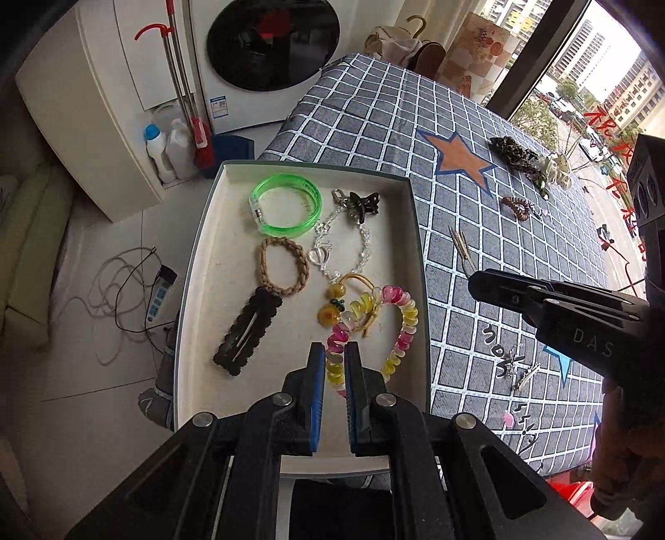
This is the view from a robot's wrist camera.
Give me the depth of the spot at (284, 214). 26.1cm from the camera.
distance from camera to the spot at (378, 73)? 42.2cm.
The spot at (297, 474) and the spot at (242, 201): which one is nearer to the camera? Closer: the spot at (297, 474)
